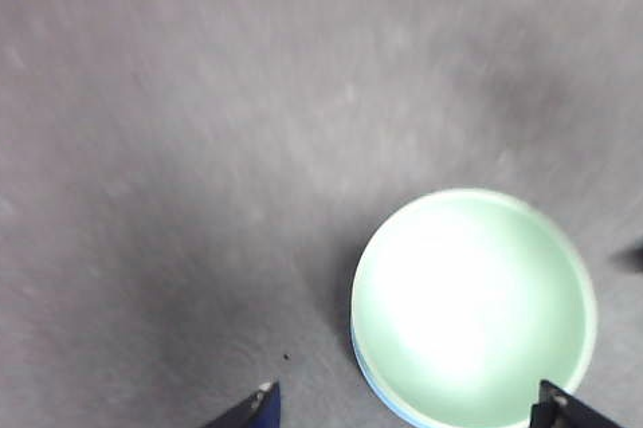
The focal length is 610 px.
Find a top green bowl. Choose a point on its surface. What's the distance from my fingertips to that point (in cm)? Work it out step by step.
Where the fingertips would meet: at (408, 403), depth ≈ 13.3 cm
Top green bowl: at (474, 302), depth ≈ 41.2 cm
Ahead = object depth − fingertip depth = 41.2 − 13.3 = 27.9 cm
Right of the fingertips ≈ 4.4 cm
Down from the fingertips ≈ -1.2 cm
Distance = √(ahead² + right² + down²) = √(27.9² + 4.4² + (-1.2)²) = 28.3 cm
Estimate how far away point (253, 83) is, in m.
0.476
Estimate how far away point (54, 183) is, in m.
0.418
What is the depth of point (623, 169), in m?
0.495
